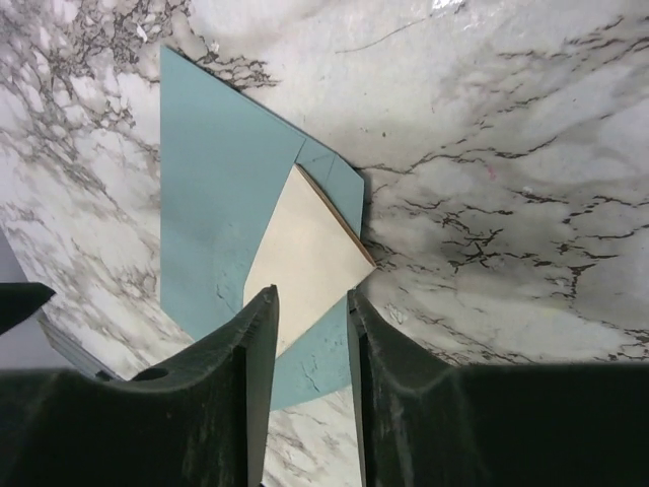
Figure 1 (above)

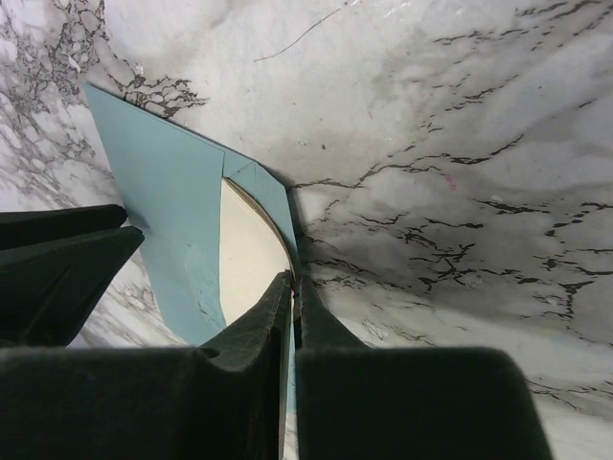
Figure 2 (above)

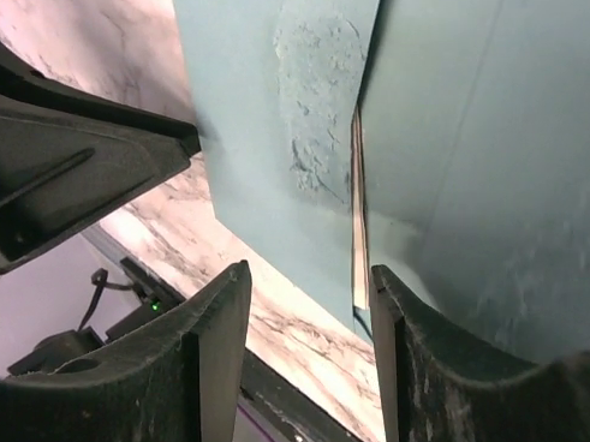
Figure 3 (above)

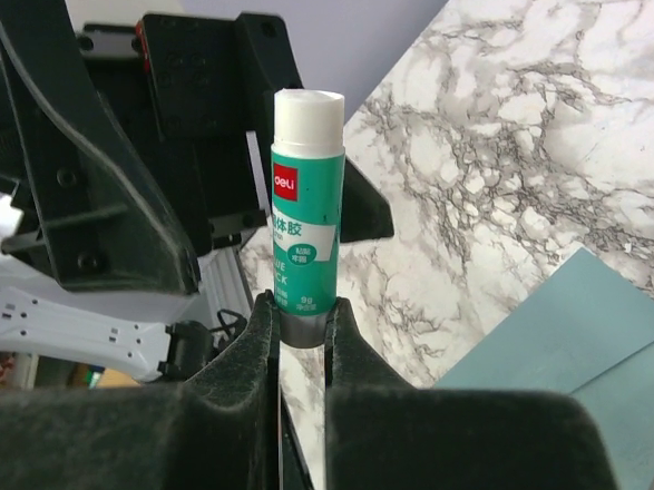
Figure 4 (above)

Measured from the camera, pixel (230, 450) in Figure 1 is 8.7 centimetres away.
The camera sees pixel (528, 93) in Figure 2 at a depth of 8.2 centimetres.
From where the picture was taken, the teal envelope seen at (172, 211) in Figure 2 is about 20.7 centimetres away.
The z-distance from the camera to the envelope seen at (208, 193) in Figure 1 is 23.1 centimetres.
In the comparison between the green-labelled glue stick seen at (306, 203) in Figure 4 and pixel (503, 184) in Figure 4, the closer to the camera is the green-labelled glue stick seen at (306, 203) in Figure 4.
